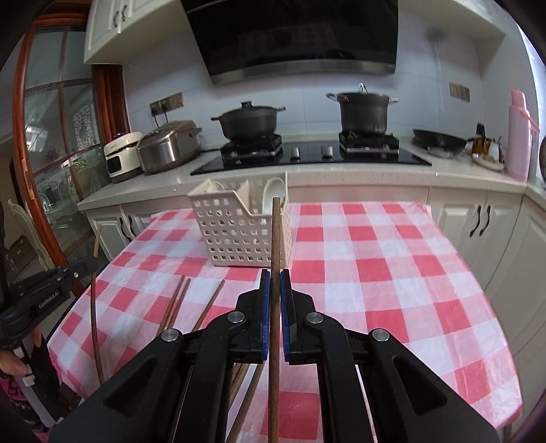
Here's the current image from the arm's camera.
What is the depth value of the spot at pixel <439, 273>?
Options: 28 centimeters | 58 centimeters
28 centimeters
How far does the camera sit from the spot at pixel <326, 240>?
Options: 21 centimeters | 41 centimeters
41 centimeters
What's the z-distance of the spot at pixel <224, 205> from the camera?
Options: 59 centimeters | 31 centimeters
31 centimeters
